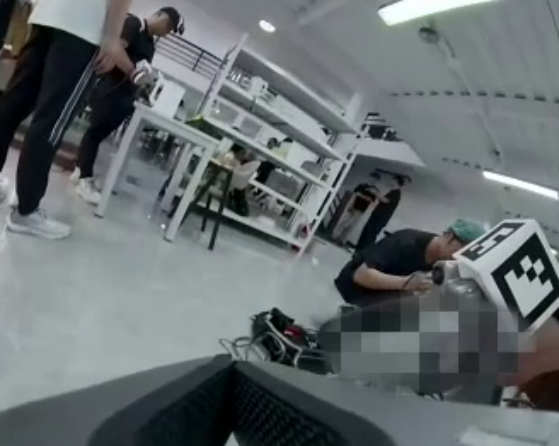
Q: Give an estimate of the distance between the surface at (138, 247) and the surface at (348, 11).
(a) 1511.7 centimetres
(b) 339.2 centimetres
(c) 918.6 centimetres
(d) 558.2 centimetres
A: (b) 339.2 centimetres
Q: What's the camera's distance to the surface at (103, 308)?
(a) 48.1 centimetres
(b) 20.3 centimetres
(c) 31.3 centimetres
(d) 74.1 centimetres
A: (d) 74.1 centimetres
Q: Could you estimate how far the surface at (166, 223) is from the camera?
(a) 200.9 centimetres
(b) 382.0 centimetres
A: (a) 200.9 centimetres
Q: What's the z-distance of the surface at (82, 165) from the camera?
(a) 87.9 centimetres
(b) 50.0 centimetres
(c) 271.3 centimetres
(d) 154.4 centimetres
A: (d) 154.4 centimetres
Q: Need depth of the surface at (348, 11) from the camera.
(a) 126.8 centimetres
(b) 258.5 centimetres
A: (b) 258.5 centimetres
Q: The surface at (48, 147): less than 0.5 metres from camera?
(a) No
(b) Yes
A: (a) No
